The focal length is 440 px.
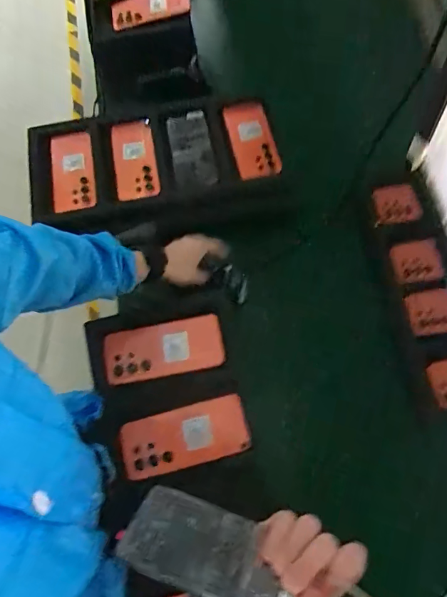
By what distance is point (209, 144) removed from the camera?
87.7 cm

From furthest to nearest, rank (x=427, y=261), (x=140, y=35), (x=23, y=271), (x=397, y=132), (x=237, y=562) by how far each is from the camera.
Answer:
(x=397, y=132) → (x=140, y=35) → (x=427, y=261) → (x=23, y=271) → (x=237, y=562)

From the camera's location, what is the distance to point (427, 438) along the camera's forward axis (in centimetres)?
76.4

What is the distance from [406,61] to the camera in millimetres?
1104

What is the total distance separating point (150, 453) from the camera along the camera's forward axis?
0.606 metres

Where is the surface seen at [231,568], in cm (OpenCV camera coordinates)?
(0.7, 24.0, 39.4)

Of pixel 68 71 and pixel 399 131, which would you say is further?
pixel 68 71

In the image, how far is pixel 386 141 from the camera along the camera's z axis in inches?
50.44

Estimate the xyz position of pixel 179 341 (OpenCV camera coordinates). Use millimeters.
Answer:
(-67, 65, 661)

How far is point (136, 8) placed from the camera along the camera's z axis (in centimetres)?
96.4

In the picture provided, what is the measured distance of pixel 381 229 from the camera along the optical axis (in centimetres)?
89.1

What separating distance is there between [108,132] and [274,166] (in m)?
0.333

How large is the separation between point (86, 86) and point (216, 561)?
206.0cm

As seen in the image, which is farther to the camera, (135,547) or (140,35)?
(140,35)

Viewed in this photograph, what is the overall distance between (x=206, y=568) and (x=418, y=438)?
1.693ft

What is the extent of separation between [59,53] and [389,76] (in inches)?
61.66

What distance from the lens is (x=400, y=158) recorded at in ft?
4.066

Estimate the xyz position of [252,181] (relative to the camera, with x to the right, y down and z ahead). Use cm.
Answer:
(5.5, -22.7, 85.6)

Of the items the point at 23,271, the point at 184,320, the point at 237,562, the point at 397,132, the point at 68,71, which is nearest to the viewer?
the point at 237,562

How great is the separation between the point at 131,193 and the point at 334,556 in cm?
66.9

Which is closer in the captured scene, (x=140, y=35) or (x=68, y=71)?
(x=140, y=35)

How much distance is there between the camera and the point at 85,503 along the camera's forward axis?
431 millimetres

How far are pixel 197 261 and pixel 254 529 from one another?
408 millimetres
